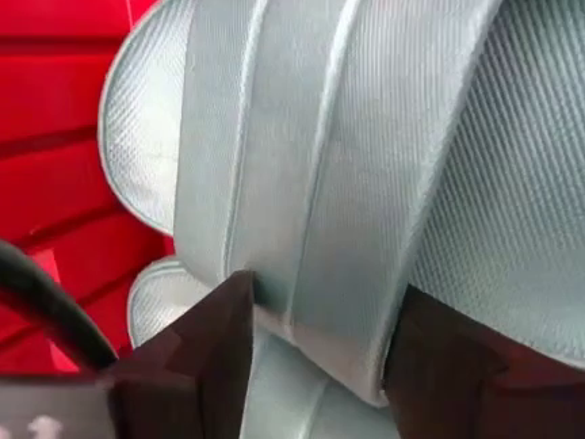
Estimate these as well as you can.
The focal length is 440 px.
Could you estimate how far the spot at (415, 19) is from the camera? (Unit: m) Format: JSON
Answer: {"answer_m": 0.074}
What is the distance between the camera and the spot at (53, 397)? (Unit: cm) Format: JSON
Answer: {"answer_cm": 3.4}
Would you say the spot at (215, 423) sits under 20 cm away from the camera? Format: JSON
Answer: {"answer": true}
